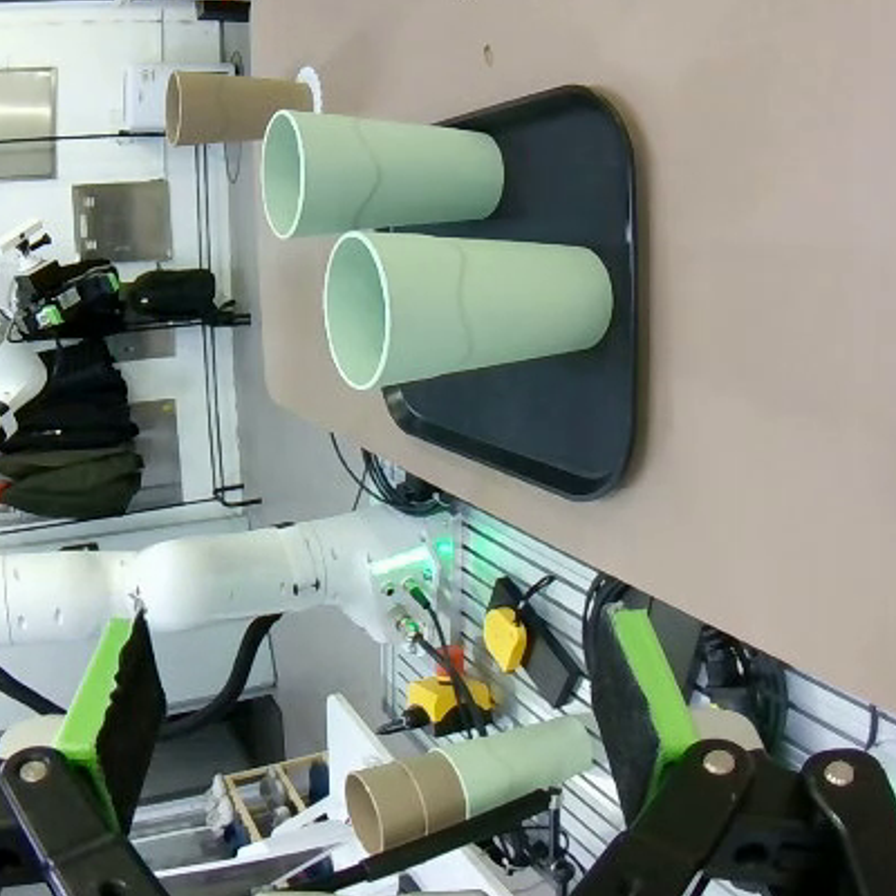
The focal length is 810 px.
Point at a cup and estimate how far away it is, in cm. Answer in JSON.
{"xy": [339, 173], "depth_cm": 49.9}
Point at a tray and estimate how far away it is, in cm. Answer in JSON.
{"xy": [547, 420], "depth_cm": 55.4}
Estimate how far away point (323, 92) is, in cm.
84.3
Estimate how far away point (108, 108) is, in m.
3.87
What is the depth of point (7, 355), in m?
1.15
